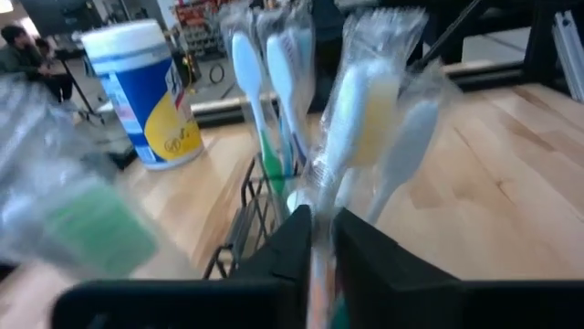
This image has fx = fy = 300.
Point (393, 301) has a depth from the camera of 5 cm.
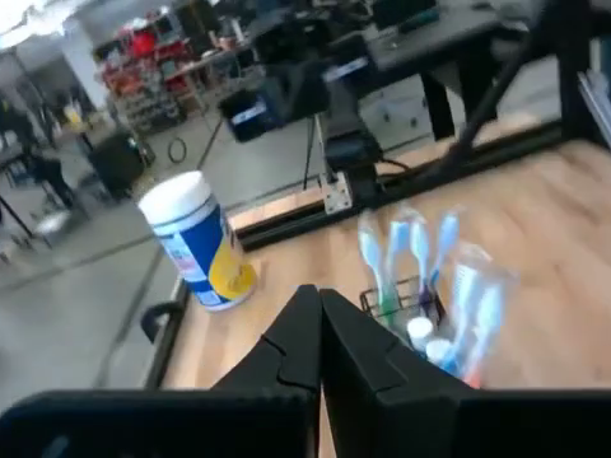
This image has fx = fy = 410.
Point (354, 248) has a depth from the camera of 75 cm.
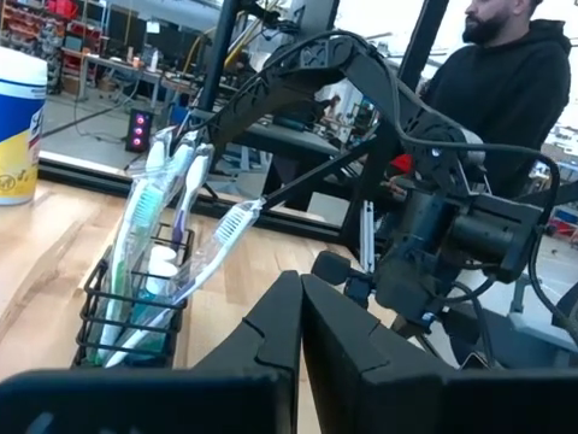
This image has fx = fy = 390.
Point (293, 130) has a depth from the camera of 151 cm.
